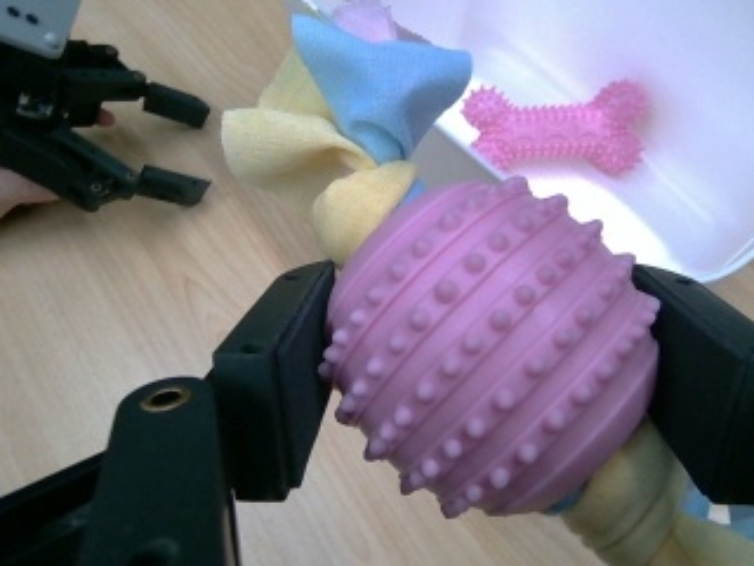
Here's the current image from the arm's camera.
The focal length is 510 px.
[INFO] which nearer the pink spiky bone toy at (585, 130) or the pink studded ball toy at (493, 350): the pink studded ball toy
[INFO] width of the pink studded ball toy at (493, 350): 5 centimeters
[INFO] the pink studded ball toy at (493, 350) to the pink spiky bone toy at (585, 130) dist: 28 centimeters
